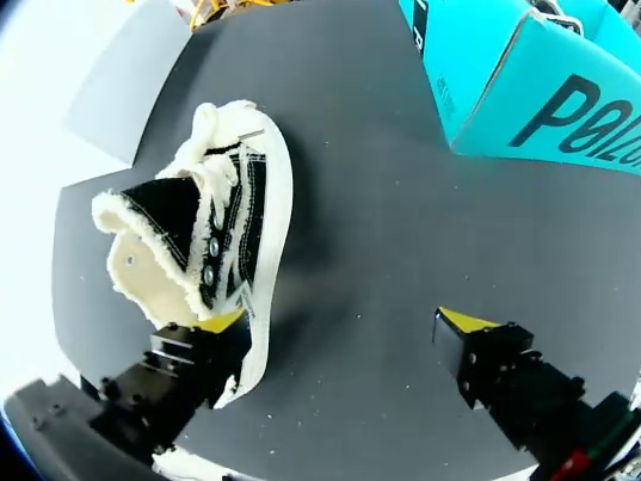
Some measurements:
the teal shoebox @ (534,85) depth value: 85 mm
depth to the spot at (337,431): 181 mm
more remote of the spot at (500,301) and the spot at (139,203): the spot at (500,301)
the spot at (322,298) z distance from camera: 201 mm
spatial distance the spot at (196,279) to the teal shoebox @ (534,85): 221 mm
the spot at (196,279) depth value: 115 mm
